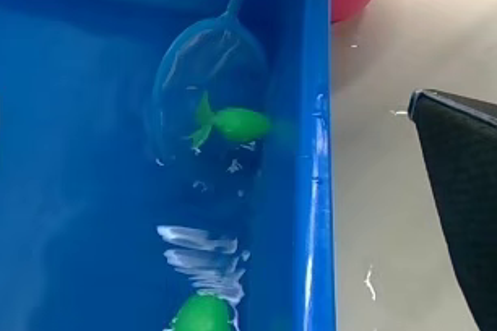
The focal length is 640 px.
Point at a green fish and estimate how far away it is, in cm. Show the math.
Location: (241, 125)
Edges: (197, 120), (254, 141)
Apparent size = √((254 − 197)² + (141 − 120)²) = 61 px
True size ≈ 2.6 cm
Depth = focal length × true size / apparent size = 640 × 2.6 / 61 = 27.3 cm
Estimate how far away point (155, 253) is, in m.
0.224
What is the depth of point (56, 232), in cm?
22.8
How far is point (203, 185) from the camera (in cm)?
24.7
